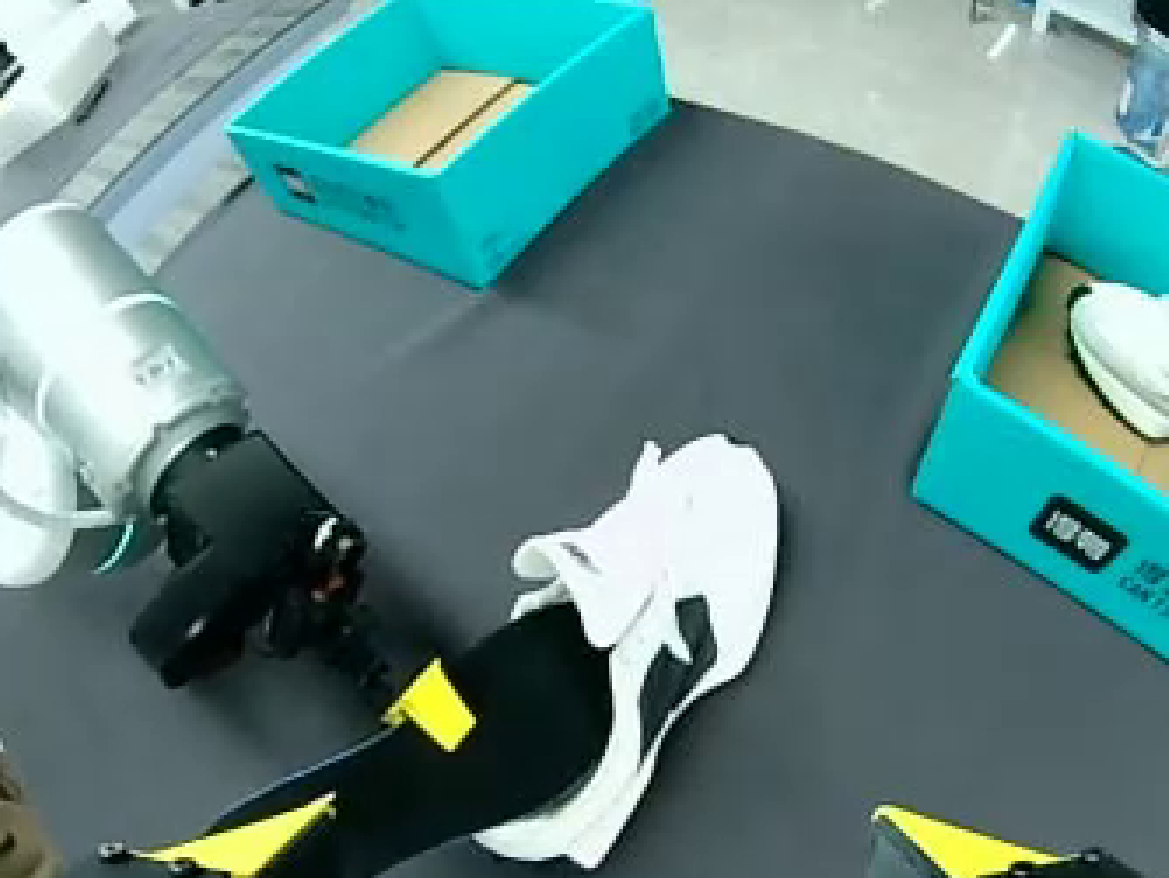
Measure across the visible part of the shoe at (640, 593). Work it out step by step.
True size ~ 24.0 cm
Opposite edges: (607, 852), (658, 453)
Apparent size = sqrt((658 - 607)**2 + (852 - 453)**2) = 402 px
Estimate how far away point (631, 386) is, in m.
0.553
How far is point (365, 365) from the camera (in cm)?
61.7
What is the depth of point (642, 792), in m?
0.440
